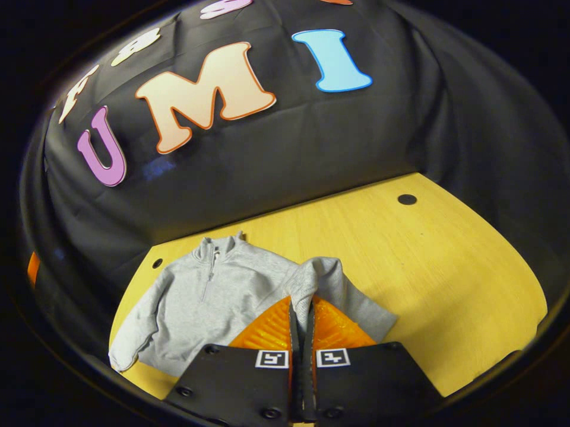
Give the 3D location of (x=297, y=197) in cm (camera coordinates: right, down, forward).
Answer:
(3.7, -5.5, 58.4)

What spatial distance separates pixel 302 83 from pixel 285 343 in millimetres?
575

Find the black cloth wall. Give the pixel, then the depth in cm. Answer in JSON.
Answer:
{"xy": [253, 160], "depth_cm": 51.3}

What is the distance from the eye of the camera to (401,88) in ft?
1.255

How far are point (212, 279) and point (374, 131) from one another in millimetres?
626

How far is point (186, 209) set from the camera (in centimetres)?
57.8

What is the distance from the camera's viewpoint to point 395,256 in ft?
1.052

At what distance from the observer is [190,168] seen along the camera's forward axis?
0.505m

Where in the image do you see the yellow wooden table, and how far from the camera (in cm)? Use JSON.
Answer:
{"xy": [432, 267], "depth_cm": 26.1}

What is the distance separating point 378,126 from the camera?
1.498 feet

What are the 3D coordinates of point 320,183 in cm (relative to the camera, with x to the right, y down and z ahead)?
(10.6, -10.2, 55.6)

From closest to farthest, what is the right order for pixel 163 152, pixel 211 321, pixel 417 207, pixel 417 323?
pixel 417 323
pixel 211 321
pixel 417 207
pixel 163 152

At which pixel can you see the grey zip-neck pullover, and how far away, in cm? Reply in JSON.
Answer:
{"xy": [200, 302], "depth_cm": 34.5}

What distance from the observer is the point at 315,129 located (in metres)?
0.469

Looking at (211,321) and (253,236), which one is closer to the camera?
(211,321)

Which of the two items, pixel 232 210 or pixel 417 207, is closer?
pixel 417 207

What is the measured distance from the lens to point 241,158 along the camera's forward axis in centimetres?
50.8

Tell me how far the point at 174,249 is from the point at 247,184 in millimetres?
390

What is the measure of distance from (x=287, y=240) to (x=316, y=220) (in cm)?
10.4

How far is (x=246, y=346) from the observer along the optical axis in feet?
0.235
